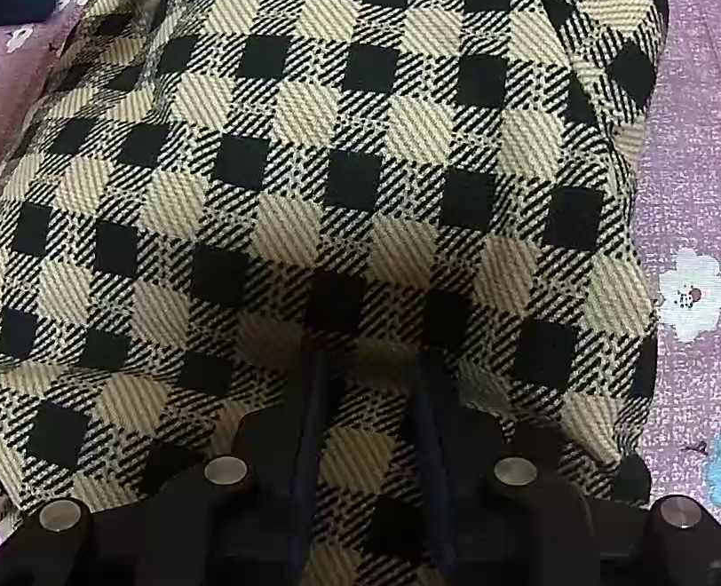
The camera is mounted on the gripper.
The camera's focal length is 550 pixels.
camera depth of the folded cream-and-black checked garment at (356,109) = 117 millimetres
